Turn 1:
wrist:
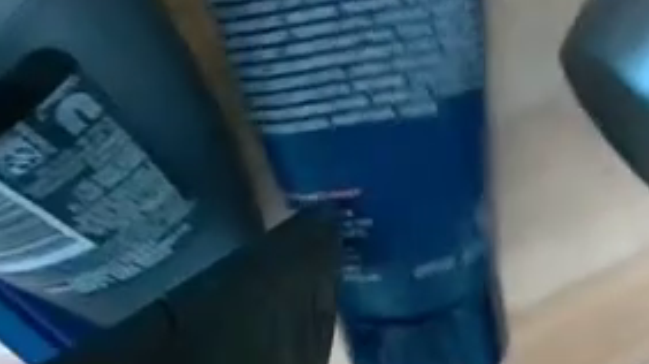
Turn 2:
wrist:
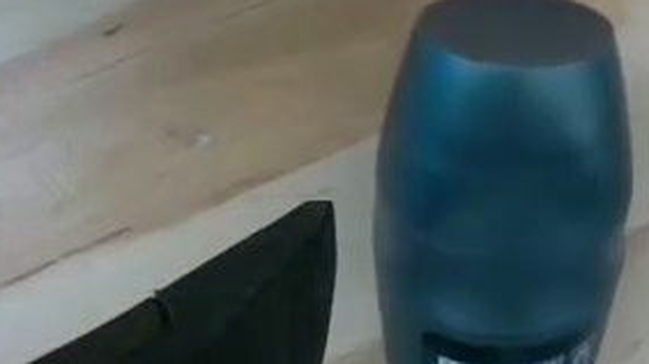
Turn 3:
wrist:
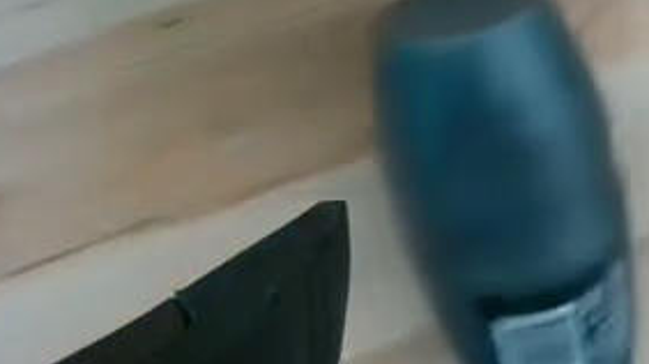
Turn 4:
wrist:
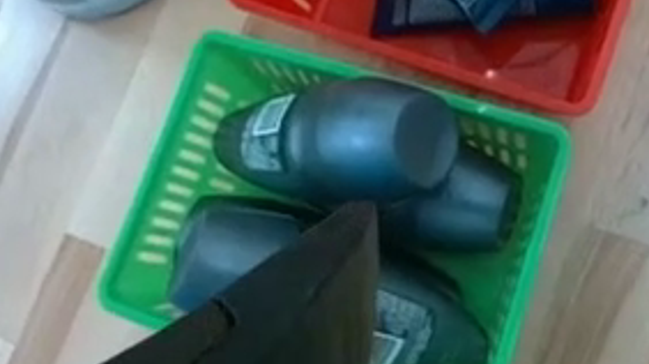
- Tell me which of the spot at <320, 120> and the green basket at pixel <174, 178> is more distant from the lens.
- The green basket at pixel <174, 178>
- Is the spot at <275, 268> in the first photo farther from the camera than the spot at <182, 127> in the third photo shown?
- No
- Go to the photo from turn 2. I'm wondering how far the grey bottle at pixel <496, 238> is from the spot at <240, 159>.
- ~2.5 inches
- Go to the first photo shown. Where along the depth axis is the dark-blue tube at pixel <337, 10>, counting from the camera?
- ~3.9 inches
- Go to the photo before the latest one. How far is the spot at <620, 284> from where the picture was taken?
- ~5.5 inches
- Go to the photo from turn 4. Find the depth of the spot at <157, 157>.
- ~11.8 inches
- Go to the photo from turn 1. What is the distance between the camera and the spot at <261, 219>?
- ~4.9 inches
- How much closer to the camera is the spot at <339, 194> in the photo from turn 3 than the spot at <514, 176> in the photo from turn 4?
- 4.3 inches
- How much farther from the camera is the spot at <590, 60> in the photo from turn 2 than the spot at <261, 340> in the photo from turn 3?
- 1.2 inches
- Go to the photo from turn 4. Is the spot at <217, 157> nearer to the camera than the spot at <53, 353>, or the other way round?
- The spot at <217, 157>
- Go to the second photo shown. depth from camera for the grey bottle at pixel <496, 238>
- ~4.5 inches
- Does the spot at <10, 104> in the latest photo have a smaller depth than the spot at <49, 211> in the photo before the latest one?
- No
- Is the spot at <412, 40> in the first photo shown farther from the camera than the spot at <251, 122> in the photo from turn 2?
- No
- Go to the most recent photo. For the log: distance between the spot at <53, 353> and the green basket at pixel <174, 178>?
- ~4.5 inches
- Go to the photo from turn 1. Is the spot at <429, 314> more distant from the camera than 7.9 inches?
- No
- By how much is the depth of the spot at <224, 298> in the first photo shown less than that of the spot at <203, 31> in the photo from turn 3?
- 3.1 inches
